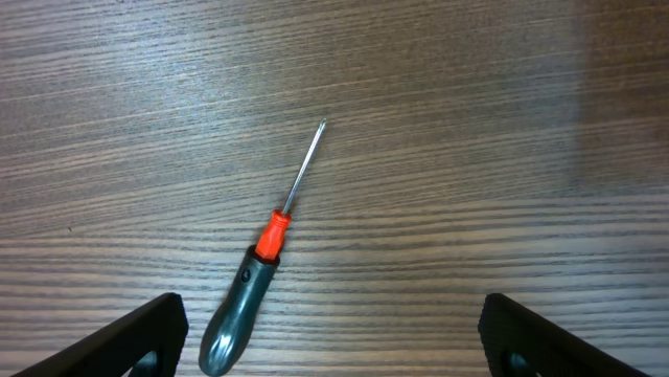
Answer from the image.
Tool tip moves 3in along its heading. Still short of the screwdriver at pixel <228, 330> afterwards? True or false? false
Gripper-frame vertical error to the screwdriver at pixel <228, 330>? Shift 2.7in down.
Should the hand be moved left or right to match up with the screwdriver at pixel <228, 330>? Left, as far as I can tell.
